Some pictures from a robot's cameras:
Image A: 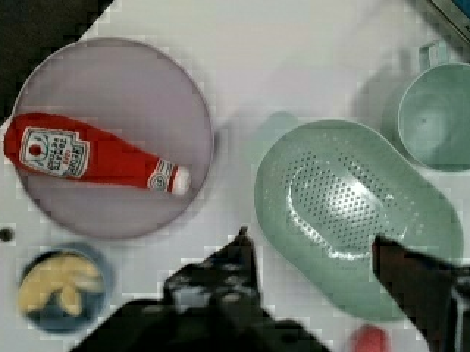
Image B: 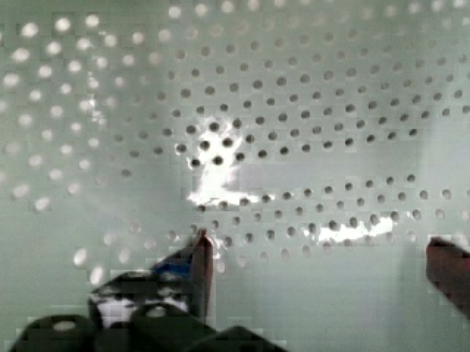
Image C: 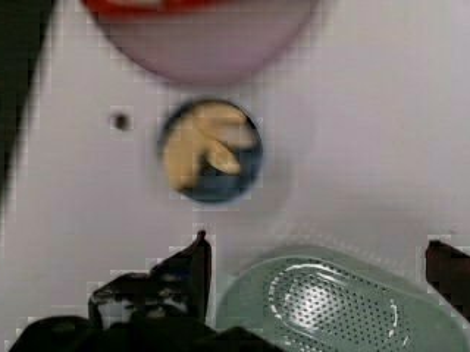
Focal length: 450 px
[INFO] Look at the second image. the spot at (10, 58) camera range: 7.2 in
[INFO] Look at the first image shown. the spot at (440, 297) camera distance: 5.3 in
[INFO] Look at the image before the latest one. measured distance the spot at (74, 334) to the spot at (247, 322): 4.2 in
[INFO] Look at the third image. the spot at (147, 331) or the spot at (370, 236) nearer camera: the spot at (147, 331)
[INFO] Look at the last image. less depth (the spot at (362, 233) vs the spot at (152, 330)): the spot at (152, 330)
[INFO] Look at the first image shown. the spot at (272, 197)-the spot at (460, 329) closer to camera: the spot at (460, 329)
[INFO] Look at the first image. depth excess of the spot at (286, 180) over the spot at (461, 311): 17.4 in
